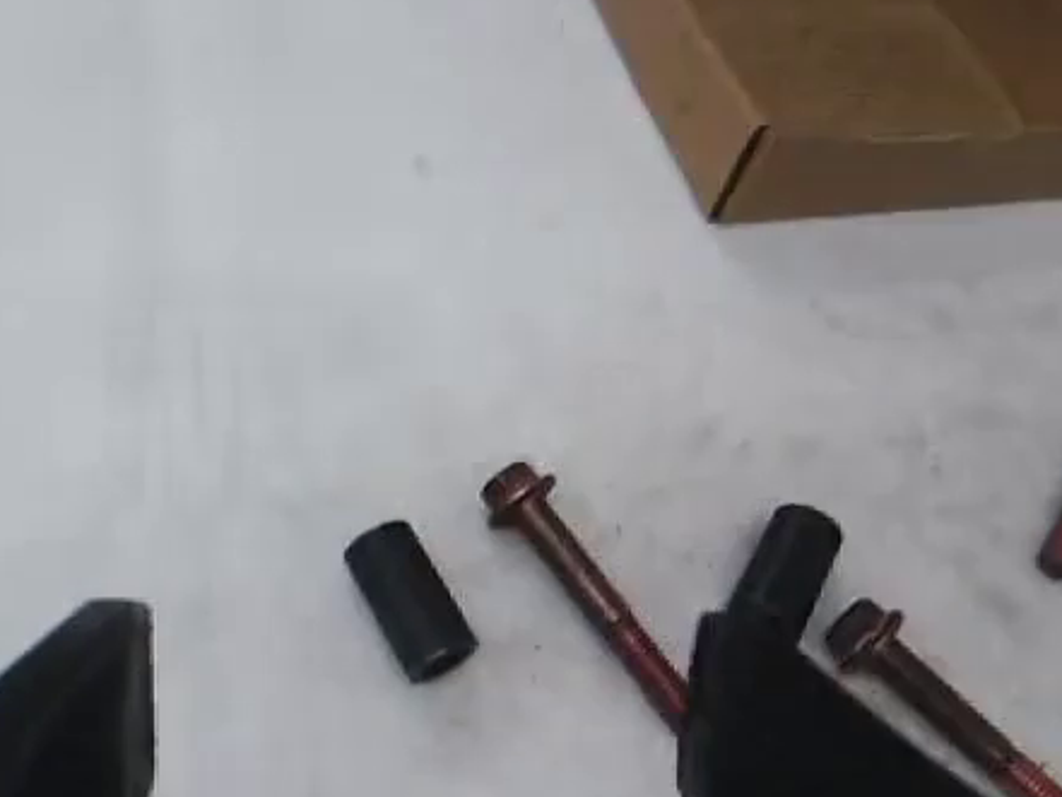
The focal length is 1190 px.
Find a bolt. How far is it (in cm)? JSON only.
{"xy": [583, 591], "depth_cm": 28.2}
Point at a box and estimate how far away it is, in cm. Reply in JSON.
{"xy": [856, 27], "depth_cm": 45.5}
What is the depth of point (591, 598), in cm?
28.1
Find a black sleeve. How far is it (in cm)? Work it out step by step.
Location: (410, 600)
Edges: (367, 530), (448, 670)
Size in the image = √((448 − 367)² + (670 − 530)²) = 162 px
Physical size ≈ 3.7 cm
Depth = focal length × physical size ÷ size in the image = 1190 × 3.7 ÷ 162 = 27.2 cm
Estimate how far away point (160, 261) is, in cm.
33.0
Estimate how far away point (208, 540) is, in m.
0.282
